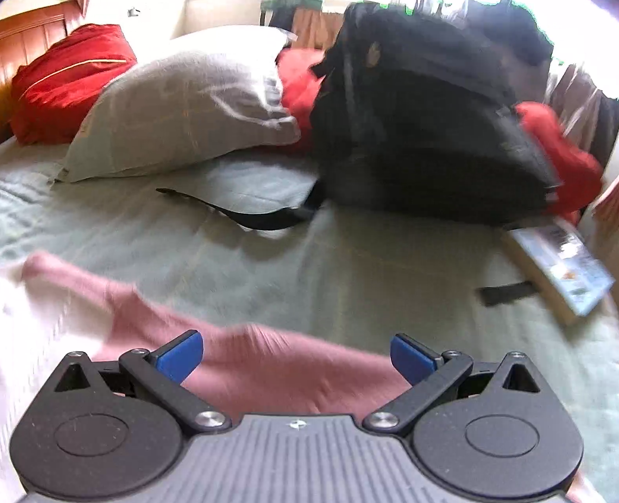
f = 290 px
3D distance between the spot at pixel (347, 394) and the black strap at pixel (253, 217)	8.9 inches.
farthest of the spot at pixel (192, 250) and the spot at pixel (468, 252)	The spot at pixel (468, 252).
camera depth of the black strap at pixel (253, 217)	13.1 inches.
the spot at pixel (405, 358) camera depth	4.5 inches.
the spot at pixel (157, 327) distance to camera	8.0 inches.
camera-to-spot at pixel (223, 171) distance	16.7 inches.
